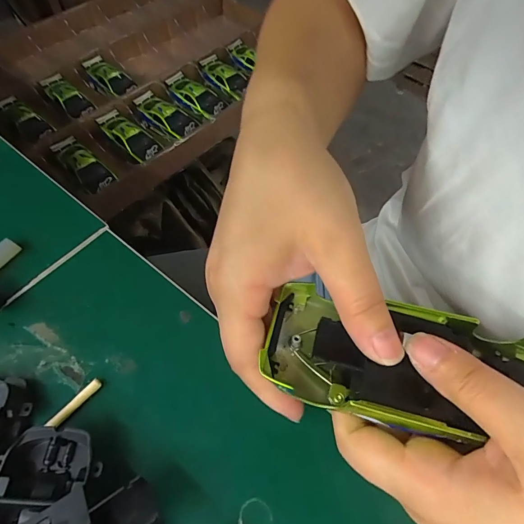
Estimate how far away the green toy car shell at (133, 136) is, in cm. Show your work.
Edges: (103, 114), (153, 157)
Actual size: about 10.6 cm
Apparent size = sqrt((153 - 103)^2 + (157 - 114)^2) = 66 px
Focal length: about 360 px
Depth = focal length * actual size / apparent size = 360 * 10.6 / 66 = 57.8 cm
